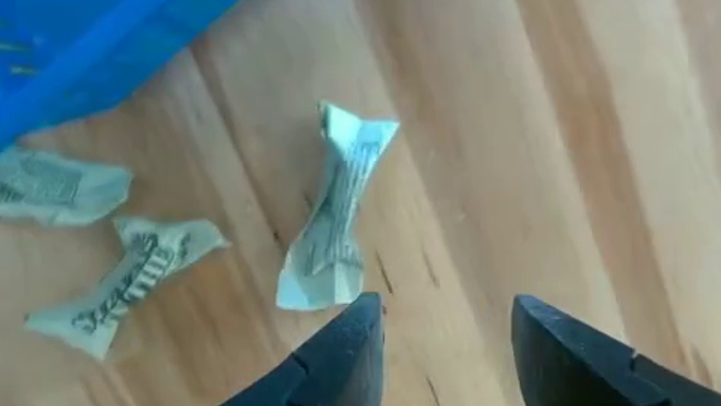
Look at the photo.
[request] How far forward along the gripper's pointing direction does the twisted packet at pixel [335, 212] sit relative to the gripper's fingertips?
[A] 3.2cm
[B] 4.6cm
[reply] A
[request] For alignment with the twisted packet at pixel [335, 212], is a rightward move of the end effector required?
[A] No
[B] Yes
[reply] A
